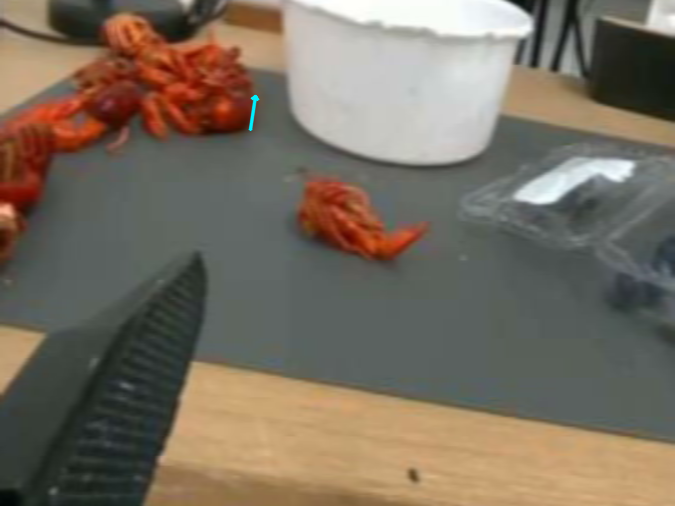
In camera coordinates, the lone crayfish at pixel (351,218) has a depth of 35.8 cm.
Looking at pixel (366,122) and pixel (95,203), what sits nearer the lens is pixel (95,203).
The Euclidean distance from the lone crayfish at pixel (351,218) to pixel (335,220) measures 1.0 cm.
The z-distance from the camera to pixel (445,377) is 28.4 cm.
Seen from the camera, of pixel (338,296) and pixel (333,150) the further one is pixel (333,150).
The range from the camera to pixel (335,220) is 35.6 cm.
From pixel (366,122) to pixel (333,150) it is 3.6 cm.
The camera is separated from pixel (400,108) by 44.5 cm.
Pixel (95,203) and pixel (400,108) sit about 21.3 cm from each other.
